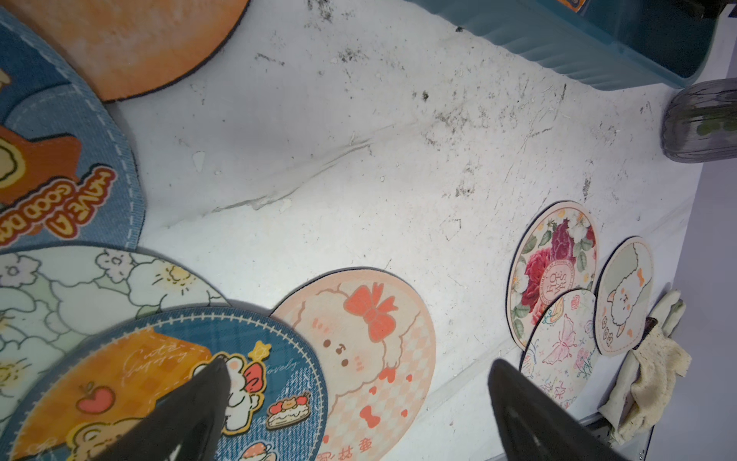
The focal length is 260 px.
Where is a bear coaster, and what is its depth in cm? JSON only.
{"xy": [139, 359], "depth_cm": 15.2}
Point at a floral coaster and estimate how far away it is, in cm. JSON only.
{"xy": [99, 287], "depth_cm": 14.1}
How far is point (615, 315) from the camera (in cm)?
39.7
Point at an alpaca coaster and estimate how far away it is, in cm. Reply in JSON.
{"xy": [623, 296], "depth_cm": 39.8}
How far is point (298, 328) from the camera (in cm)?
19.3
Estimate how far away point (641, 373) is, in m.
0.433
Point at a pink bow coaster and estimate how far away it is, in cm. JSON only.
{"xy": [359, 350], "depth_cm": 21.7}
